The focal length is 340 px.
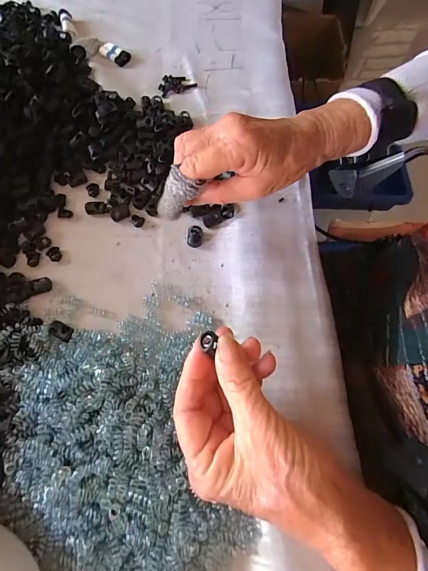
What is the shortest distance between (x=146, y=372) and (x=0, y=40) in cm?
38.8

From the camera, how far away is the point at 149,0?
435 mm

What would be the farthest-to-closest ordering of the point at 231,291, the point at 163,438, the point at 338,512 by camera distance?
the point at 231,291 > the point at 163,438 > the point at 338,512

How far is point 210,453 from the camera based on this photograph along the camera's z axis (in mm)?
214

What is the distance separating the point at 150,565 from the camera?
0.800 feet

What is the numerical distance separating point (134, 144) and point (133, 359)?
8.92 inches

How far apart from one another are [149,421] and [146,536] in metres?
0.066

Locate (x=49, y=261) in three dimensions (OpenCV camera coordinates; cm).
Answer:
(-16.0, -2.5, 32.2)

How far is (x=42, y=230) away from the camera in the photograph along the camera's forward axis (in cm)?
33.0

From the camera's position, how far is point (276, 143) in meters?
0.243

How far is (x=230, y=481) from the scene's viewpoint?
210mm

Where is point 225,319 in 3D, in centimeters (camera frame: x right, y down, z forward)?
(0.9, 2.7, 31.1)

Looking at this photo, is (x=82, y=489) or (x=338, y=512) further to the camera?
(x=82, y=489)

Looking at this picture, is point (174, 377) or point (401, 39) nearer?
point (174, 377)

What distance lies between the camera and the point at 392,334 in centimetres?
34.3

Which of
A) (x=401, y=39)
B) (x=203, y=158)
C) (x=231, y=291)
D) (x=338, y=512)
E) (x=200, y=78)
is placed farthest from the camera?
(x=401, y=39)

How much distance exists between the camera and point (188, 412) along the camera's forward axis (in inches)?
8.64

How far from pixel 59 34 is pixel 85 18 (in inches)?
2.33

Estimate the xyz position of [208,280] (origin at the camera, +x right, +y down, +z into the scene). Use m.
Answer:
(-0.006, -0.007, 0.323)

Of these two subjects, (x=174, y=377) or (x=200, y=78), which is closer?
(x=174, y=377)

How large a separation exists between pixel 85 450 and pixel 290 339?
0.577 feet

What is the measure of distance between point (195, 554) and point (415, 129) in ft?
1.175

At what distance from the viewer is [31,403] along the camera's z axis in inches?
9.93
